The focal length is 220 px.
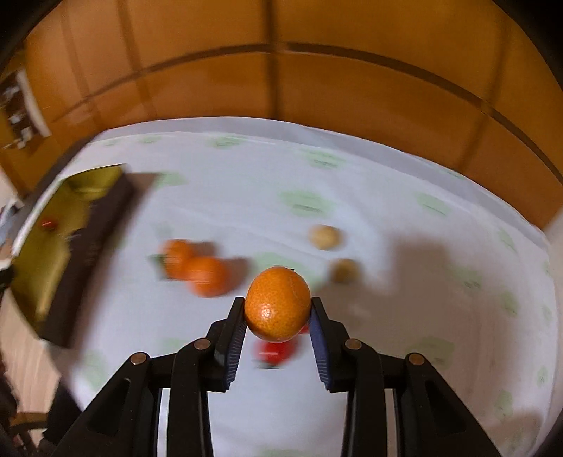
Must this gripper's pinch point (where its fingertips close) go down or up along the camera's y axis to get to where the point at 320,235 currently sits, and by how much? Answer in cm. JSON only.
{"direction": "up", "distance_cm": 4.6}

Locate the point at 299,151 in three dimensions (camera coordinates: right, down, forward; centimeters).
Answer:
(3.5, -14.2, 30.6)

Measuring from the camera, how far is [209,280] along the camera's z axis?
0.569 feet

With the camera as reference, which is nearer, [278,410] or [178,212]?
[278,410]

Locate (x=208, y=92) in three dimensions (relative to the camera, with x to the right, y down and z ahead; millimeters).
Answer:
(-147, -329, 363)

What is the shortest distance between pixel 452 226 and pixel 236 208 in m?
0.29

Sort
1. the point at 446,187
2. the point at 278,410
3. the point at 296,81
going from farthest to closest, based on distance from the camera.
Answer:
the point at 296,81, the point at 446,187, the point at 278,410

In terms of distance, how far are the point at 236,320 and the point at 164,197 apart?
0.808 ft

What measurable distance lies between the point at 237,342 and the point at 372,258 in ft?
0.57

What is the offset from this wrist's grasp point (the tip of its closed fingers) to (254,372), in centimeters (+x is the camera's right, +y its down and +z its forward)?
(-2.0, 7.1, 3.1)

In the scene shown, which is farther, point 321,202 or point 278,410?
point 321,202

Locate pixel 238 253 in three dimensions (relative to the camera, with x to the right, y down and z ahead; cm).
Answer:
(-3.9, 0.9, 22.2)

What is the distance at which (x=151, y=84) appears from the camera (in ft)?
1.19

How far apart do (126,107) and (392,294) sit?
2.594ft

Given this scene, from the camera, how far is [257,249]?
22.4 centimetres

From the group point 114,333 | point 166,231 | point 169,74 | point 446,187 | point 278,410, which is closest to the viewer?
point 278,410

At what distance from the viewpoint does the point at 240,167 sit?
292mm

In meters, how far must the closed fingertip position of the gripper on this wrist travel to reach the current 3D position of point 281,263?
0.09

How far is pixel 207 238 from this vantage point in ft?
0.76

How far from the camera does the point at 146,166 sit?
0.32m

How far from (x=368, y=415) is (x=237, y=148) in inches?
13.88

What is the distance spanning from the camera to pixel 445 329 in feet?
0.54

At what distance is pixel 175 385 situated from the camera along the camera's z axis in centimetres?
5.3

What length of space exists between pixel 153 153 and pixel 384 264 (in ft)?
1.38

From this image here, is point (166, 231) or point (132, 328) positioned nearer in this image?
point (132, 328)

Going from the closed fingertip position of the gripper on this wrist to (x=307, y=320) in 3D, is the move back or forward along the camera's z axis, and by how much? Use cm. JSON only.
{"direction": "back", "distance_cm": 2.2}

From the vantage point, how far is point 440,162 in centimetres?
29.7
